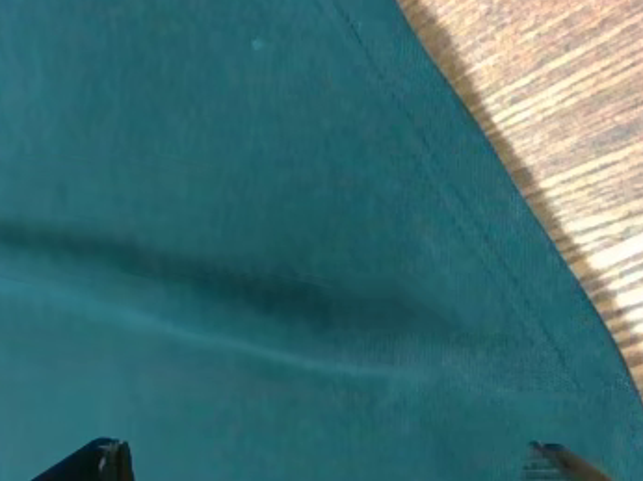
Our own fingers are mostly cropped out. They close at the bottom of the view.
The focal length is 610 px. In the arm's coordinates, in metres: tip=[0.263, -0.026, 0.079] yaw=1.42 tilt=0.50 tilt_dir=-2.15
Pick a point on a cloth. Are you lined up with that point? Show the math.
Cloth: pixel (136, 220)
Where the gripper would land: (467, 306)
Gap right in the picture ≈ -0.126 m
Gap up in the picture ≈ 0.014 m
Picture right, in the arm's axes = (cos(yaw), sin(yaw)) = (cos(1.42), sin(1.42)) = (0.150, 0.989)
Picture up, in the arm's axes = (-sin(yaw), cos(yaw)) = (-0.989, 0.150)
Move = gap right × picture right + gap up × picture up = -0.126 × (0.150, 0.989) + 0.014 × (-0.989, 0.150) = (-0.033, -0.123) m
Target = tip + move = (0.263, -0.026) + (-0.033, -0.123) = (0.230, -0.149) m
Length of the move = √((-0.033)² + (-0.123)²) = 0.127 m
Lined up (within 0.02 m)? 0.127 ≥ 0.02, so no
